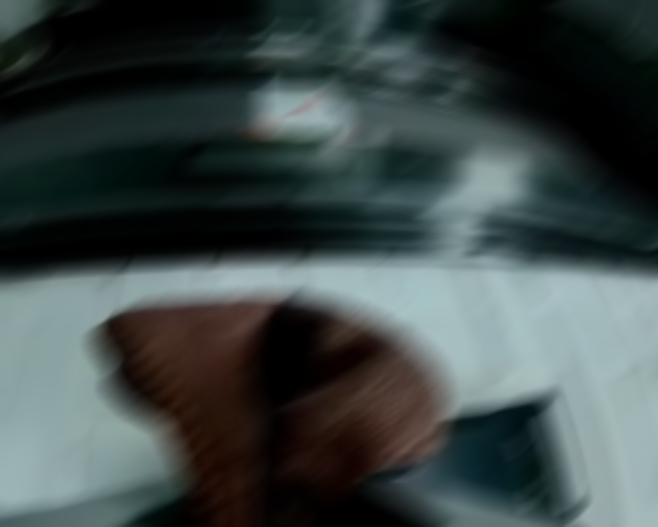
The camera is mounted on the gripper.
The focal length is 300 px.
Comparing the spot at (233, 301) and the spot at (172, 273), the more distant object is the spot at (172, 273).
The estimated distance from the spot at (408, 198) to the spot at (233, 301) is 14.7 centimeters.
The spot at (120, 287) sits 17.7 centimeters from the camera.
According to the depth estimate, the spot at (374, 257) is 21.7 centimeters from the camera.
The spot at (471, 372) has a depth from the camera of 18.2 centimeters.
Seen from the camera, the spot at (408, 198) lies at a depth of 21.0 centimeters.
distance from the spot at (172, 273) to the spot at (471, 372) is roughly 20.8 centimeters
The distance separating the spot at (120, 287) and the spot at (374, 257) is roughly 17.7 centimeters.
